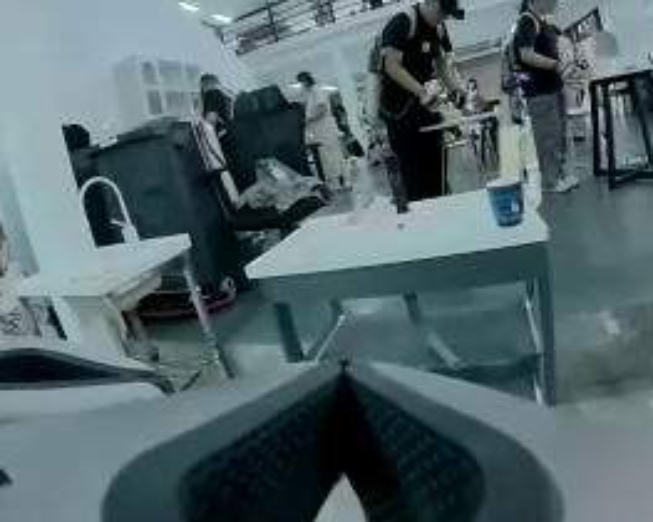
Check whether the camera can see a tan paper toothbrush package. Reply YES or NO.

NO.

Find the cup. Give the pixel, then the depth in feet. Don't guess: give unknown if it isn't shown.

(507, 202), 2.3 feet

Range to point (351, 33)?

About 18.0 feet.

